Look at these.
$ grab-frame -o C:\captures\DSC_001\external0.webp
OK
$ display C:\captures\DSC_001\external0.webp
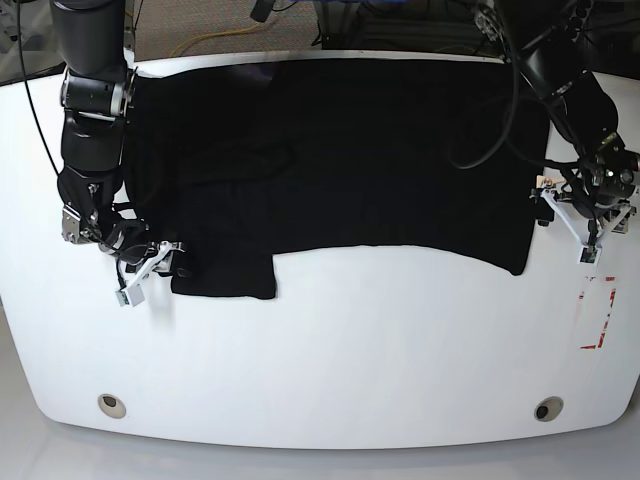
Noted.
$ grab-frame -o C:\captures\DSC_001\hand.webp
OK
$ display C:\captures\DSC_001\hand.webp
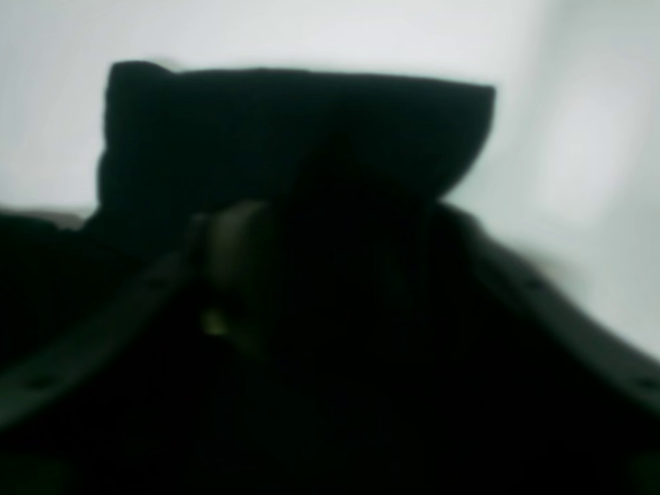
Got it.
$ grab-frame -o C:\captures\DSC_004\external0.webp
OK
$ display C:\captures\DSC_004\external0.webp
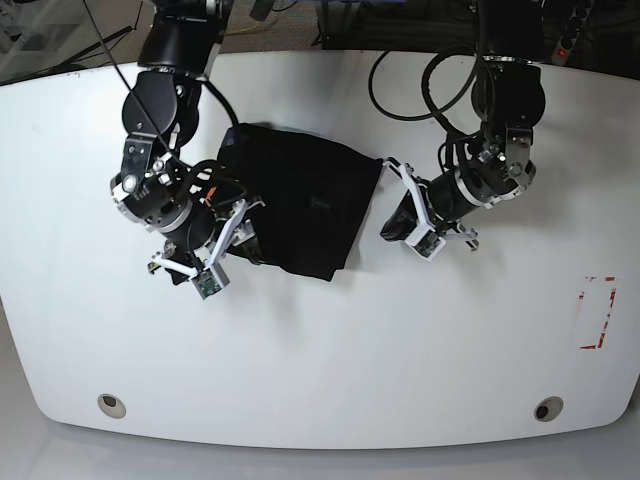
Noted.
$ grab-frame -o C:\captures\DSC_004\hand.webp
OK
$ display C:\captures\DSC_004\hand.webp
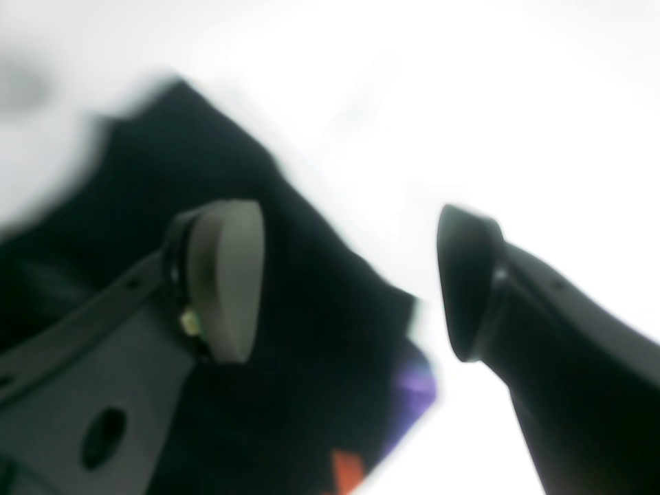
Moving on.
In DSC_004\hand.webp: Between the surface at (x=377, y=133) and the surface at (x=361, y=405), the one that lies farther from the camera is the surface at (x=377, y=133).
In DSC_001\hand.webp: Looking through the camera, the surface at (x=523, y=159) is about 11.0 centimeters away.
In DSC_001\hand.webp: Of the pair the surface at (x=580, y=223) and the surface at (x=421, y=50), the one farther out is the surface at (x=421, y=50).
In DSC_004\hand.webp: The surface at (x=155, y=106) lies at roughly 28.4 centimeters from the camera.
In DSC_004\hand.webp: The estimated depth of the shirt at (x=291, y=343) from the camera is 24.5 centimeters.
